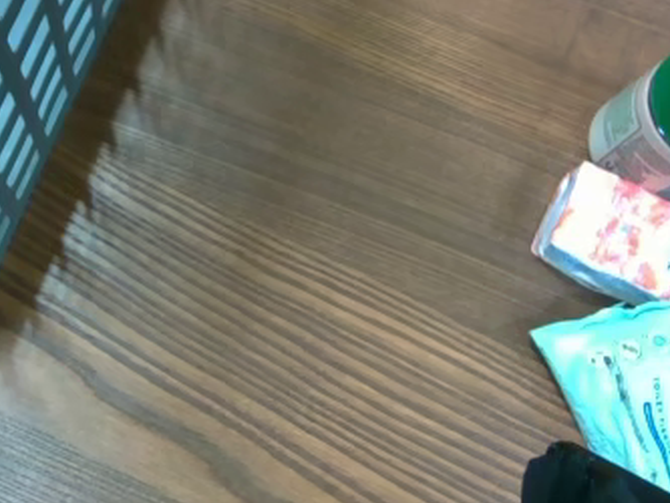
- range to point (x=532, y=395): 37.6cm
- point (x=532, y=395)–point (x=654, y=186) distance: 13.1cm
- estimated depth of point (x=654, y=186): 38.4cm
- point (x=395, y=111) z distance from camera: 40.2cm
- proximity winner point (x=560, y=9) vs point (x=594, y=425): Point (x=594, y=425)
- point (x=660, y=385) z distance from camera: 35.5cm
